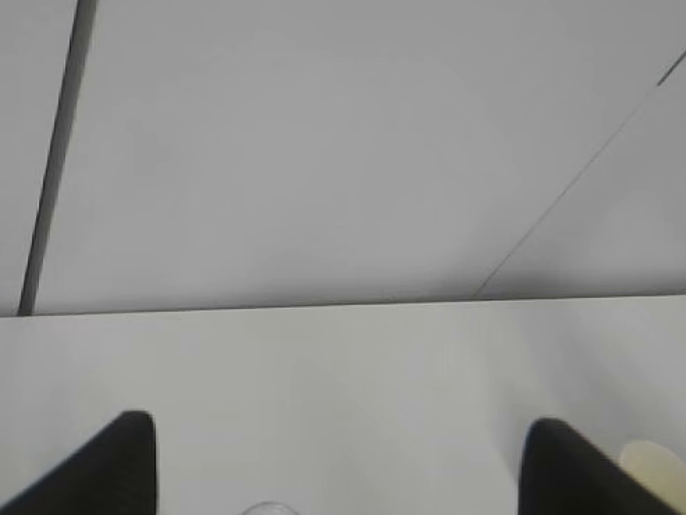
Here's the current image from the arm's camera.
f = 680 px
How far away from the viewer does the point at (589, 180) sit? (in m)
0.569 metres
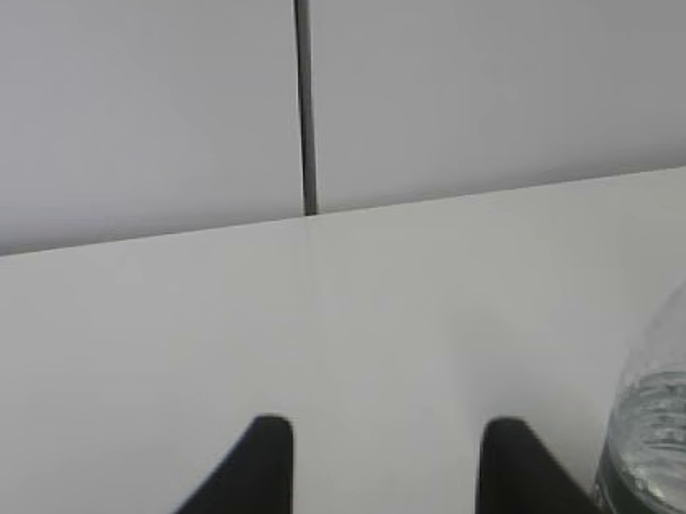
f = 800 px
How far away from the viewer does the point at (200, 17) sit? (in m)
0.443 metres
